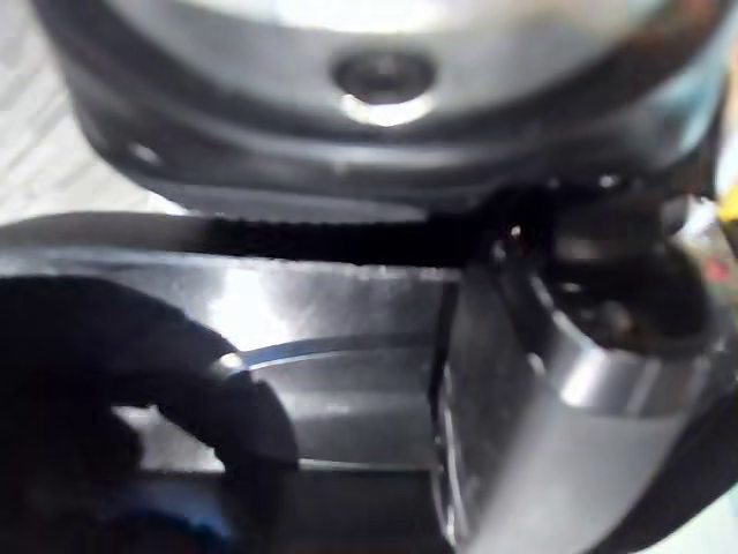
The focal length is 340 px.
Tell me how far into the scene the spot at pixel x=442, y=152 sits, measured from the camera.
roughly 6.5 cm

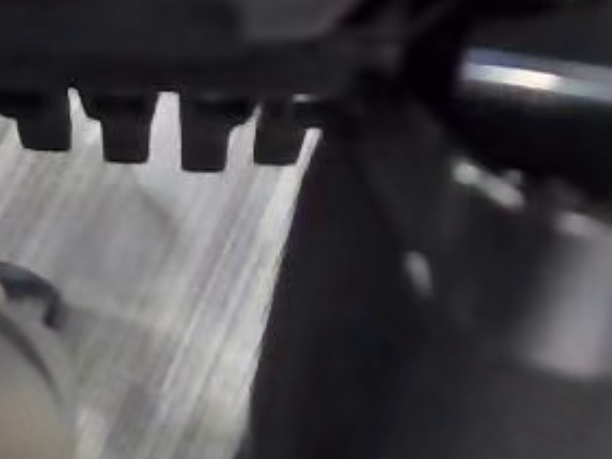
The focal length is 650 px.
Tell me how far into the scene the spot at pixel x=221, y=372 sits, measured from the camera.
roughly 62.3 cm

